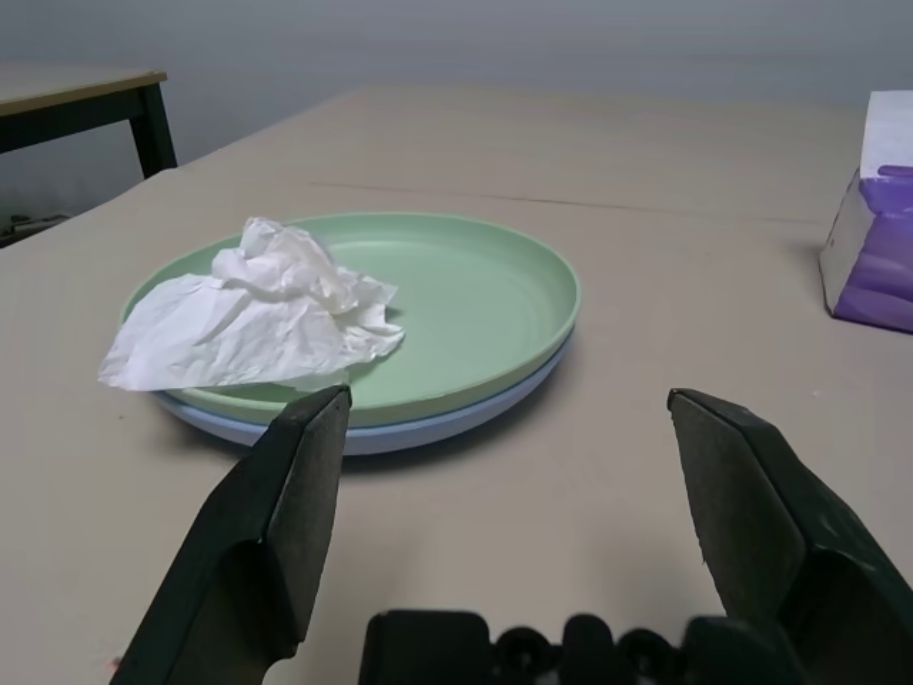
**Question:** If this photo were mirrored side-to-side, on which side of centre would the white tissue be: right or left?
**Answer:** right

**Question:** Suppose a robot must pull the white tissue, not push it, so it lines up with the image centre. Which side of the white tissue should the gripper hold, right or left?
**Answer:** right

